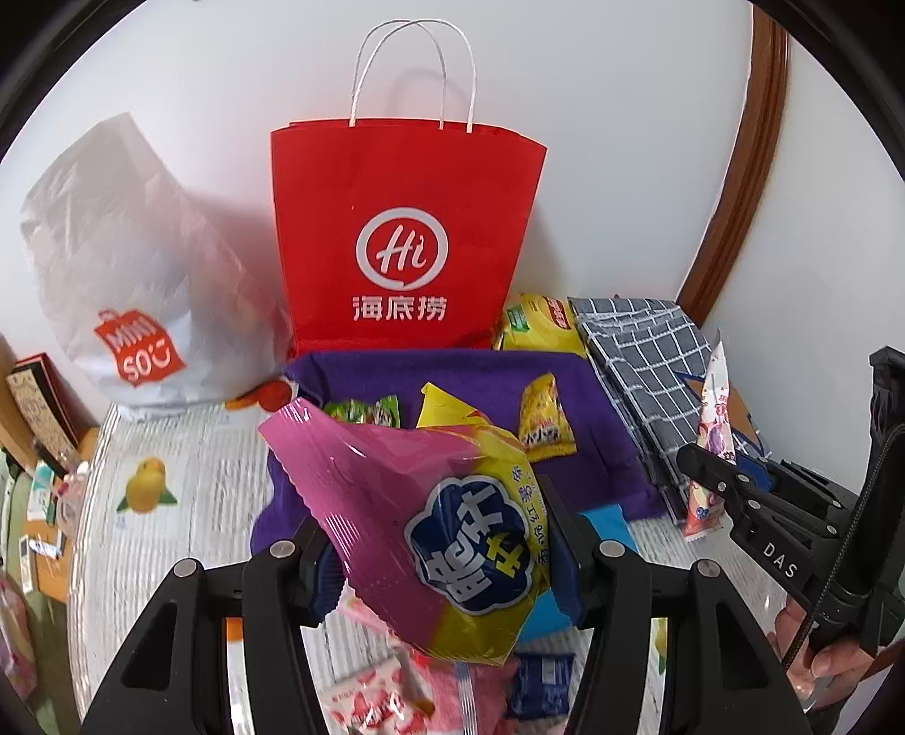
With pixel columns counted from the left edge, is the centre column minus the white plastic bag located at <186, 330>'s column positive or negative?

Positive.

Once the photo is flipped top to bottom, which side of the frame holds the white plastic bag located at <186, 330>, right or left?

Left.

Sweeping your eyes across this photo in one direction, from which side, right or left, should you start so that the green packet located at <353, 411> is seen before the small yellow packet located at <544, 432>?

Left.

